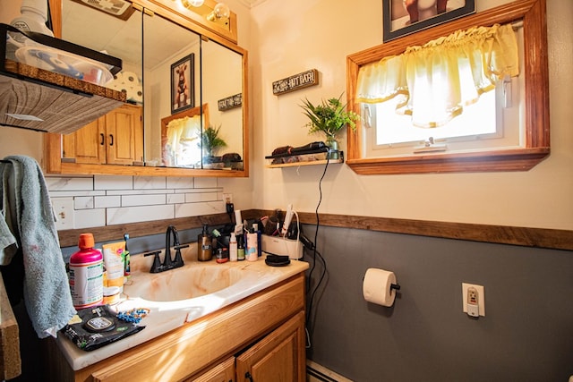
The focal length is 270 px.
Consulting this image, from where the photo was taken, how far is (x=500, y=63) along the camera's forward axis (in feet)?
3.32

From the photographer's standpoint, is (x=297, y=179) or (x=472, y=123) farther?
(x=297, y=179)

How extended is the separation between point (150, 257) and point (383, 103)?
4.47ft

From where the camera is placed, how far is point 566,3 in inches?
36.5

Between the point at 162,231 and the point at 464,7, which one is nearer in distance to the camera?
the point at 464,7

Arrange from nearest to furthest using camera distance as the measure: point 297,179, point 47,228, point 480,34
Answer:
point 47,228
point 480,34
point 297,179

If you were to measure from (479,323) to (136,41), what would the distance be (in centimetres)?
190

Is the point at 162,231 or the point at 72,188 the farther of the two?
the point at 162,231

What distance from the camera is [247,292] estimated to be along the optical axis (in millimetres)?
1040

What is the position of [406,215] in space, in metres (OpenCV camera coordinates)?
(0.56, 0.11, 1.25)

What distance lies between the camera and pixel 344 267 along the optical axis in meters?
1.44

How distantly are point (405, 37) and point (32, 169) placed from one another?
4.76ft

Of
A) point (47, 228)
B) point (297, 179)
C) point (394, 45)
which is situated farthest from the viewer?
point (297, 179)

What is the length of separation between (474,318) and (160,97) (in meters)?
1.68

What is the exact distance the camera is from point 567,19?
3.04 ft

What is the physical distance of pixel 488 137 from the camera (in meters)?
1.07

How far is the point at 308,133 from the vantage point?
5.12ft

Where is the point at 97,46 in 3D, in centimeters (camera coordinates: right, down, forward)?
(-77, -58, 109)

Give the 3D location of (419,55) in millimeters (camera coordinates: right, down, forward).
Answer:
(578, -592, 1171)

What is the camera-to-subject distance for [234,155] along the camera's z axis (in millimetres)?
1658

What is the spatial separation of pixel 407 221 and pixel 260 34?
1512mm

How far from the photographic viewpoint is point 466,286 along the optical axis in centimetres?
110

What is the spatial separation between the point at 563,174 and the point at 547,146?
4.4 inches
